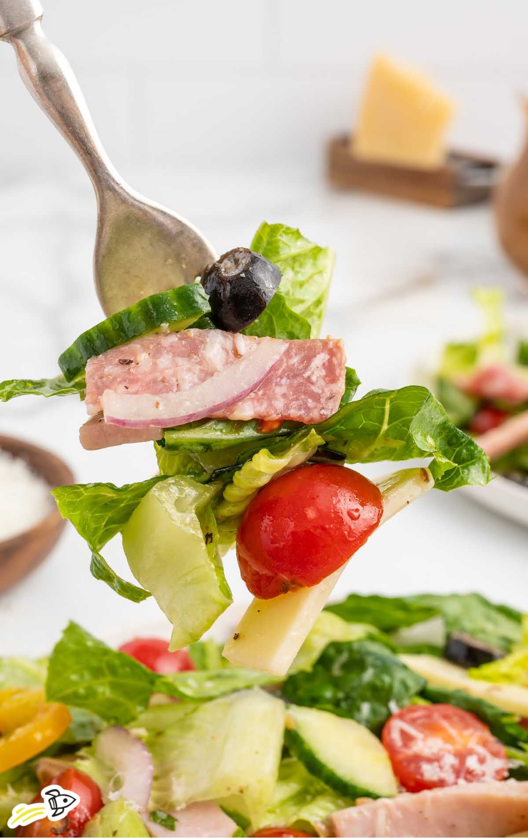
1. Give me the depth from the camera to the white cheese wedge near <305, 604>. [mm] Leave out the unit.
301
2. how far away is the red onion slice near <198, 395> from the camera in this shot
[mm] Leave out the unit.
291
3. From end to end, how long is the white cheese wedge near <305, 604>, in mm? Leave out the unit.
57
